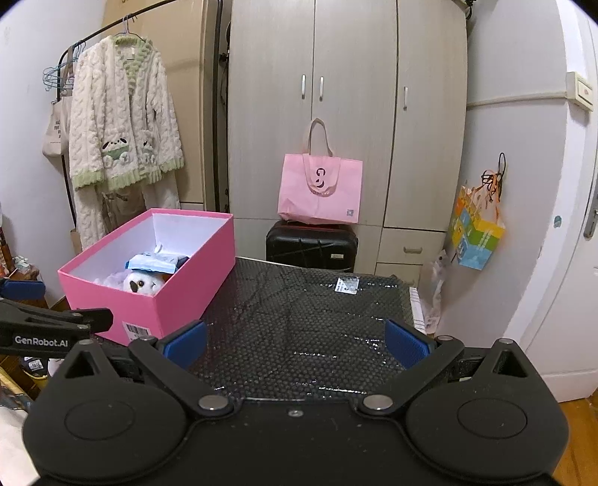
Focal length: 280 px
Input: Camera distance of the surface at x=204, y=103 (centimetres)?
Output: 112.3
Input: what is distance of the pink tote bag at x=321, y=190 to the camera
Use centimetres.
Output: 104.4
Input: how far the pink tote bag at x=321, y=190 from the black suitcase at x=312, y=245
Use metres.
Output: 0.212
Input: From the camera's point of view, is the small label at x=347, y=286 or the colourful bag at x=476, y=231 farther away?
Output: colourful bag
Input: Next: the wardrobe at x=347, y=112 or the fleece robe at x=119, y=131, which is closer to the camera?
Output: fleece robe
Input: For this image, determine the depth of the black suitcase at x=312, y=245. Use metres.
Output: 1.038
